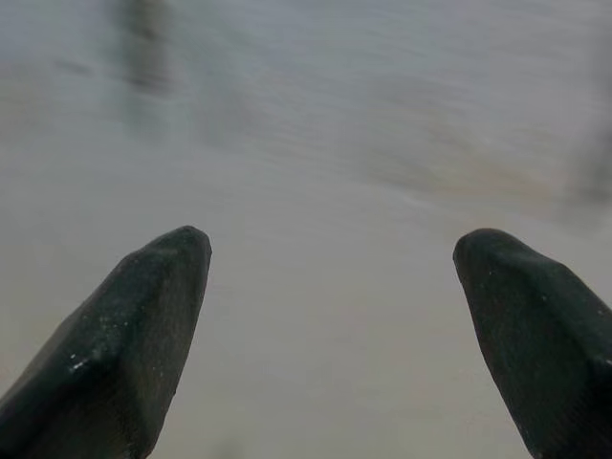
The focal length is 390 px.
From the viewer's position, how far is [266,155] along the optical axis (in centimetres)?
20.8

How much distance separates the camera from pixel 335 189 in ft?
0.684

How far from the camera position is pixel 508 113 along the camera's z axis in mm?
171

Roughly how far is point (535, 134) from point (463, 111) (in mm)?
33

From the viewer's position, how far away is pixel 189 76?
19.6cm

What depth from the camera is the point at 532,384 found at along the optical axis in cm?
7.0

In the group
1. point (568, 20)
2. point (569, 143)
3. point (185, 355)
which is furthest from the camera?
point (569, 143)

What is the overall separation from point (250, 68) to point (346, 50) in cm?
4.7

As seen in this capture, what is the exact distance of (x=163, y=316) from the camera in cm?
7.0

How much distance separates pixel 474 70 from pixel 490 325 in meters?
0.124

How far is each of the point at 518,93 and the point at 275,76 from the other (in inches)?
4.28

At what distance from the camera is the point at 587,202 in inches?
7.13

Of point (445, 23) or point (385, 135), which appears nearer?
point (445, 23)

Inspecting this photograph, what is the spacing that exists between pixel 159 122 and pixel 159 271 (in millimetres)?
165

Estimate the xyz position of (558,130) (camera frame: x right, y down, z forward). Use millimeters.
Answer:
(110, -42, 169)

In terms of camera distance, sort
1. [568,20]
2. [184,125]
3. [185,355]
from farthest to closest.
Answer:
[184,125] > [568,20] > [185,355]

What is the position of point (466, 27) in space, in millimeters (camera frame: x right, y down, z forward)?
(65, -82, 158)

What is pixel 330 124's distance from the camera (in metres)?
0.192

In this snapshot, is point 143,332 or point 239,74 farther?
point 239,74

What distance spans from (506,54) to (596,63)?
0.111ft

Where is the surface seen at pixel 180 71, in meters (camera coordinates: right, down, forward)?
(-0.064, -0.079, 0.195)

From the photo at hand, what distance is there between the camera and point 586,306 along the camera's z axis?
0.063 metres

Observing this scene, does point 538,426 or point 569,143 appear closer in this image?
point 538,426
